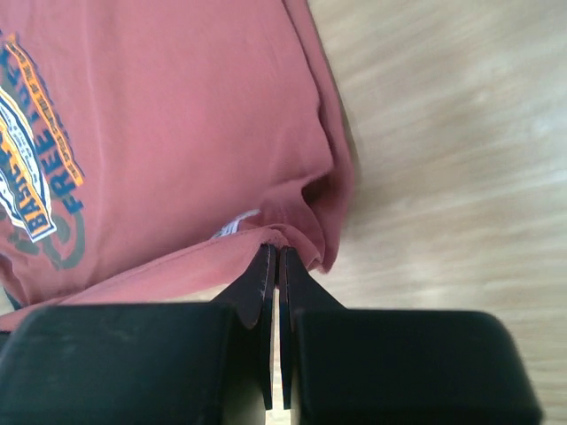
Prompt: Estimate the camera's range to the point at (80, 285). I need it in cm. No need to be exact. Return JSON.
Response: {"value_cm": 36}

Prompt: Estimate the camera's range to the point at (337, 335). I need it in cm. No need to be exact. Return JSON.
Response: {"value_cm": 3}

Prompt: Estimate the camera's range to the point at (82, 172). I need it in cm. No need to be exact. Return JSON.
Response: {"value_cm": 30}

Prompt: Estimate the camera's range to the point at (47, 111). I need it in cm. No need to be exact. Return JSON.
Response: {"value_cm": 30}

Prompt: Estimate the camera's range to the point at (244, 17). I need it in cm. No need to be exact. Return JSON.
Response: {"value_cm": 19}

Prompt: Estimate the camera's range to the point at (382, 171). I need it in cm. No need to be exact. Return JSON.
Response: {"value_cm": 18}

